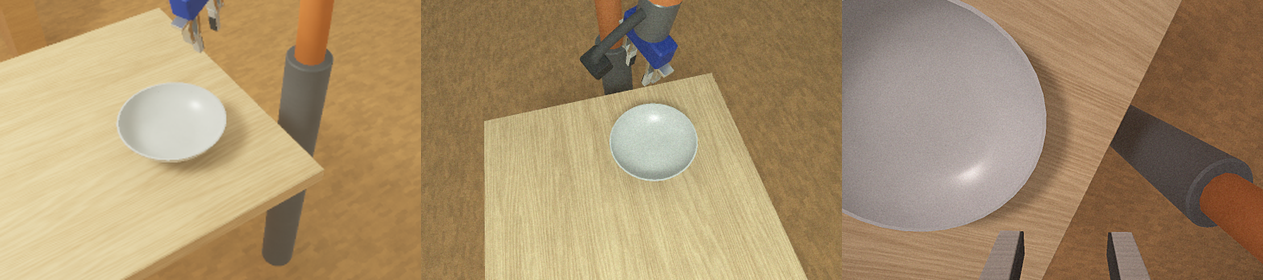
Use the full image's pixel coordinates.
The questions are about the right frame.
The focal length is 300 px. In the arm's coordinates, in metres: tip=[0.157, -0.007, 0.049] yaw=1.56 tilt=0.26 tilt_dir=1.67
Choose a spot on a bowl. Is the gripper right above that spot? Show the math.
Bowl: at (933, 110)
Spot straight below the gripper: (1027, 140)
Gap right in the image ≈ -0.074 m
Gap up in the image ≈ 0.024 m
Image right, in the arm's axes = (cos(yaw), sin(yaw)) = (cos(1.56), sin(1.56)) = (0.011, 1.000)
Image up, in the arm's axes = (-sin(yaw), cos(yaw)) = (-1.000, 0.011)
Move = gap right × image right + gap up × image up = -0.074 × (0.011, 1.000) + 0.024 × (-1.000, 0.011) = (-0.025, -0.074) m
Target = tip + move = (0.157, -0.007) + (-0.025, -0.074) = (0.132, -0.081) m
Distance to move = √((-0.025)² + (-0.074)²) = 0.078 m
Lined up (within 0.02 m)? 0.078 ≥ 0.02, so no
